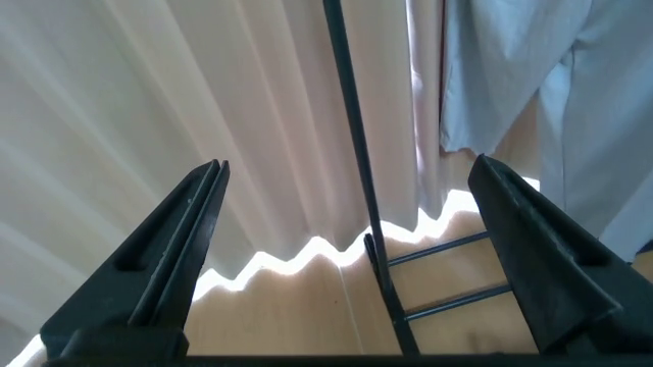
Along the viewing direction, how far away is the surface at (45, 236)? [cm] 74.8 centimeters
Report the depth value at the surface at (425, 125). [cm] 75.1 centimeters
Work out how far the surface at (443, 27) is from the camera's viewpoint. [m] 0.632 meters
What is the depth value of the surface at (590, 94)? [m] 0.502 meters
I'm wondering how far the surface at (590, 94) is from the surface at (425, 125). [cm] 30.5 centimeters
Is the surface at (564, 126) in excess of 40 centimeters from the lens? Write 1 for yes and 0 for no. 1
